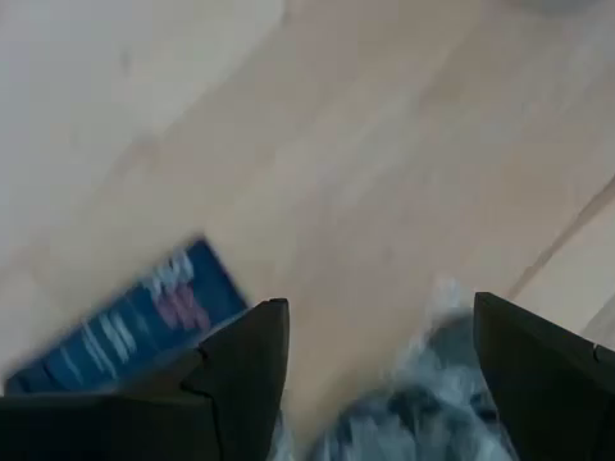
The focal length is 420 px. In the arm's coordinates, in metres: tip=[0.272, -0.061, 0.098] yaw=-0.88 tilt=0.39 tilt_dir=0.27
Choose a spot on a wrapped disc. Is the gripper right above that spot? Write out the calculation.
Wrapped disc: pixel (427, 386)
Going straight down, the gripper lands at: (327, 273)
Error right in the picture: about 0.051 m
Error up in the picture: about -0.059 m
Picture right, in the arm's axes = (cos(yaw), sin(yaw)) = (cos(-0.88), sin(-0.88)) = (0.637, -0.771)
Picture up, in the arm's axes = (-sin(yaw), cos(yaw)) = (0.771, 0.637)
Move = error right * picture right + error up * picture up = 0.051 * (0.637, -0.771) + (-0.059) * (0.771, 0.637) = (-0.013, -0.077) m
New position = tip + move = (0.272, -0.061) + (-0.013, -0.077) = (0.259, -0.138) m
Distance to move = sqrt((-0.013)^2 + (-0.077)^2) = 0.078 m
Lined up (within 0.02 m)? 0.078 >= 0.02, so no
